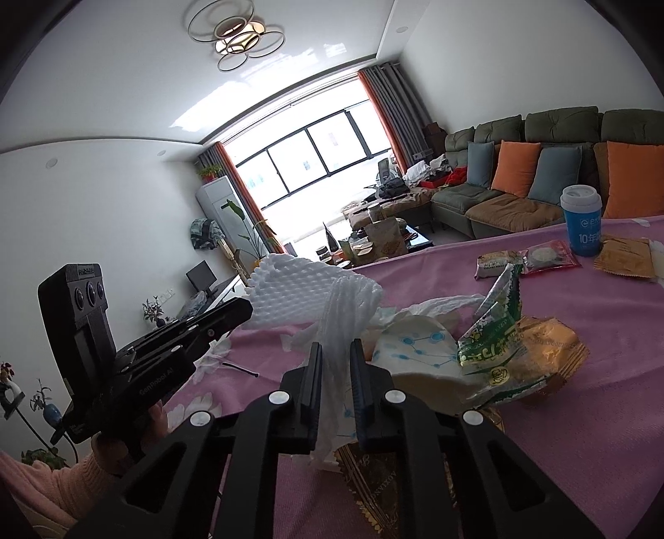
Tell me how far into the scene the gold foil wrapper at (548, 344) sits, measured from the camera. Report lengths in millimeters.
The camera is 116 mm from the gold foil wrapper at (548, 344).
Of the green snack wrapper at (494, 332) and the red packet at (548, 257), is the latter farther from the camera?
yes
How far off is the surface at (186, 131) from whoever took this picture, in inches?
It's 89.8 in away.
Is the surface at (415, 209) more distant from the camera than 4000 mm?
no
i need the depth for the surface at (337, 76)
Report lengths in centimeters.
The camera is 259.3 cm from the surface at (337, 76).
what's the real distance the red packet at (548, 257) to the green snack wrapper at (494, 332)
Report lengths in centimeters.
It comes to 19.3 cm.
